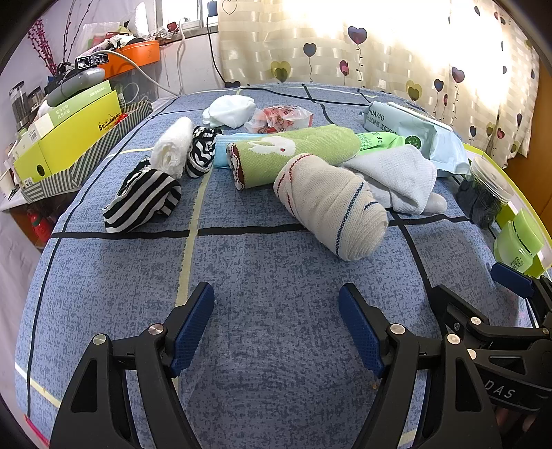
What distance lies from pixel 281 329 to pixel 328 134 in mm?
151

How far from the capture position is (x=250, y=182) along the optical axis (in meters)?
0.152

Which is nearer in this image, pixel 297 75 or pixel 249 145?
pixel 249 145

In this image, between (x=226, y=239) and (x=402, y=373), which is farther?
(x=226, y=239)

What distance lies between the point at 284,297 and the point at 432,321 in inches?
4.07

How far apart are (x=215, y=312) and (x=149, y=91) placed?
0.701 meters

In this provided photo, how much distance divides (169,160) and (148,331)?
0.131m

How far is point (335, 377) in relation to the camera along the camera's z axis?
8.8cm

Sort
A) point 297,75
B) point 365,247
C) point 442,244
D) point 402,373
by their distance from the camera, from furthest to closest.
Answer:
point 297,75
point 442,244
point 365,247
point 402,373

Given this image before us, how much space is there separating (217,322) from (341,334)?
70 mm

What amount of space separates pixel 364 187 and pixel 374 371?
101 millimetres

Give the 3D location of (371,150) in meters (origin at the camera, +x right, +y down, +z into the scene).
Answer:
(0.114, -0.095, 0.218)

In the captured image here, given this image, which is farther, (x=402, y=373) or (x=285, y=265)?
(x=285, y=265)

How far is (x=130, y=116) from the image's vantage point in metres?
0.320

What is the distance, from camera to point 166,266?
0.430 ft

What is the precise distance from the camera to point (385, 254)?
13.9 centimetres

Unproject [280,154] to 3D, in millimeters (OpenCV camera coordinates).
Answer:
(5, -57, 150)

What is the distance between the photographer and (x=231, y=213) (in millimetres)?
163

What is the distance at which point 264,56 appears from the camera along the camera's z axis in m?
0.432

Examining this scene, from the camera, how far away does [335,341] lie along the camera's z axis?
0.102 meters

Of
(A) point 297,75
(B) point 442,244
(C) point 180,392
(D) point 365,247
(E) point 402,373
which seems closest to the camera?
(E) point 402,373

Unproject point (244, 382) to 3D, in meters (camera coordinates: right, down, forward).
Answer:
(-0.015, 0.076, 0.087)

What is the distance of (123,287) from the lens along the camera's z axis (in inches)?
4.59
